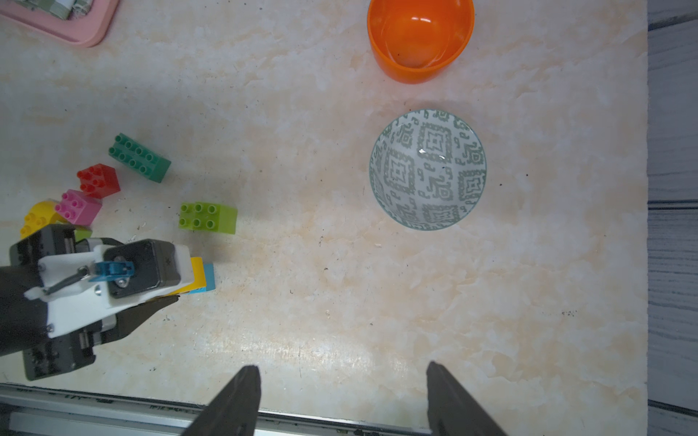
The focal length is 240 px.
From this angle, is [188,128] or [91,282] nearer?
[91,282]

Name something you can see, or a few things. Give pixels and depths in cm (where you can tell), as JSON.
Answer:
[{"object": "blue brick", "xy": [208, 277]}, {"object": "orange bowl", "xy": [419, 34], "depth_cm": 28.5}, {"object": "patterned bowl", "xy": [426, 169], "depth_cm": 28.1}]

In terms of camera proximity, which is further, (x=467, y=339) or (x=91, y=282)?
(x=467, y=339)

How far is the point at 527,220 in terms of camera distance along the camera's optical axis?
286 mm

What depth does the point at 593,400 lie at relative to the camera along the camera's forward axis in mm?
274

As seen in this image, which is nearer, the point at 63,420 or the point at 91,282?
the point at 91,282

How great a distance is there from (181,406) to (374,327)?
0.263 m

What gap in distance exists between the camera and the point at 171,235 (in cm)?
31.7

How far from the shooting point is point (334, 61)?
30.9cm

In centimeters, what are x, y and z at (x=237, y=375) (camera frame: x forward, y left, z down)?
(8.3, 3.6, 4.5)

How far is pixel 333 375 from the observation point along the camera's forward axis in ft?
0.971

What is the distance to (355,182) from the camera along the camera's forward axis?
30.2 cm

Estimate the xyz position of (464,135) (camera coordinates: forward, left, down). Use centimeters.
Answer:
(24.6, -12.1, -9.0)

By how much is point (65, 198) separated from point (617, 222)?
0.667 metres

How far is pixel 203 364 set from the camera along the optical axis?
30.8cm

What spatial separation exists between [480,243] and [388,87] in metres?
0.209

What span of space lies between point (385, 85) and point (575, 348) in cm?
36.2

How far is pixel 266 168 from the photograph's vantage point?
311mm
